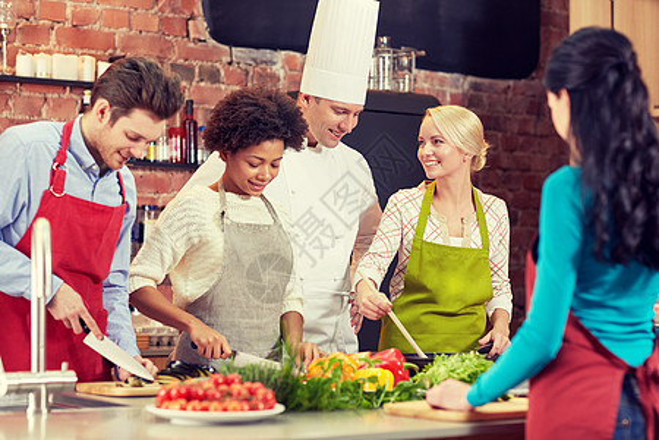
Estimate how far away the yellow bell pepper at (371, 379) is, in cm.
280.9
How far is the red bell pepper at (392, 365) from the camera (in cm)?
291.2
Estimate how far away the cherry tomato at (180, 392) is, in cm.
244.1
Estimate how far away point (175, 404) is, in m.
2.417
